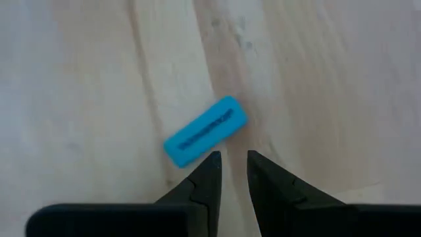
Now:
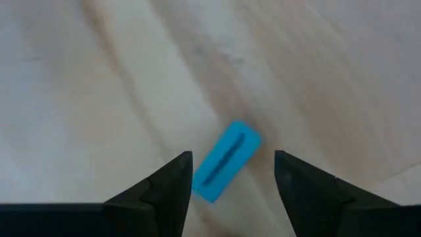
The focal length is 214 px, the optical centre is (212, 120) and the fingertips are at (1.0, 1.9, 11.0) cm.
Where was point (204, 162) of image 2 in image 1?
[187, 127]
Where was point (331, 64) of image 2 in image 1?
[328, 73]
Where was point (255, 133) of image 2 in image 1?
[243, 111]
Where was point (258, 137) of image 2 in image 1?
[244, 116]
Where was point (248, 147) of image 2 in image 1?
[233, 123]
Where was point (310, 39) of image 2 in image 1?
[318, 42]
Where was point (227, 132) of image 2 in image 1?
[217, 105]
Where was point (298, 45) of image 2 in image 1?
[305, 46]
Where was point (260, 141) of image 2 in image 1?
[245, 119]
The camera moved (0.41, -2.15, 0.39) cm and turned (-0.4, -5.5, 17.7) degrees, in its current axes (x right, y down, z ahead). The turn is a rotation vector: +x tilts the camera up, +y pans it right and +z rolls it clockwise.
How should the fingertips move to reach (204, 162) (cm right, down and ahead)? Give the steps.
Same point in image 1: (187, 127)
Lens distortion: small
With the camera's turn undone = (187, 127) rotated by (0.4, 5.5, -17.7) degrees = (210, 130)
Parallax in y = 130 − 162 = -32 px
Pixels from centre = 130 − 120 = 10 px
Depth = (focal length × move down − pixels from centre × move ahead) / parallax = (214 × (-2.15) − 10 × 0.39) / (-32) = (-460.1 − 3.9) / (-32) = -464 / (-32) = 14.5 cm
Right of the camera = (x − centre x) × depth / focal length = (204 − 212) × 14.5 / 214 = -0.5 cm
Down from the camera = (y − centre y) × depth / focal length = (162 − 120) × 14.5 / 214 = 2.8 cm
Offset = (right, down, depth) − fingertips = (-0.5, 2.8, 14.5) − (1.0, 1.9, 11.0) = (-1.5, 0.9, 3.5) cm
Between the fingers? no
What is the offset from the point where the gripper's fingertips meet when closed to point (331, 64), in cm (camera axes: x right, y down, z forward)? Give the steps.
Same point in image 1: (328, 73)
Lens distortion: small
With the camera's turn undone = (328, 73) rotated by (0.4, 5.5, -17.7) degrees = (334, 31)
Parallax in y = 31 − 64 = -33 px
Pixels from centre = 31 − 120 = -89 px
Depth = (focal length × move down − pixels from centre × move ahead) / parallax = (214 × (-2.15) − (-89) × 0.39) / (-33) = (-460.1 − (-34.71)) / (-33) = -425.39 / (-33) = 12.9 cm
Right of the camera = (x − centre x) × depth / focal length = (331 − 212) × 12.9 / 214 = 7.2 cm
Down from the camera = (y − centre y) × depth / focal length = (64 − 120) × 12.9 / 214 = -3.4 cm
Offset = (right, down, depth) − fingertips = (7.2, -3.4, 12.9) − (1.0, 1.9, 11.0) = (6.2, -5.3, 1.9) cm
Between the fingers? no
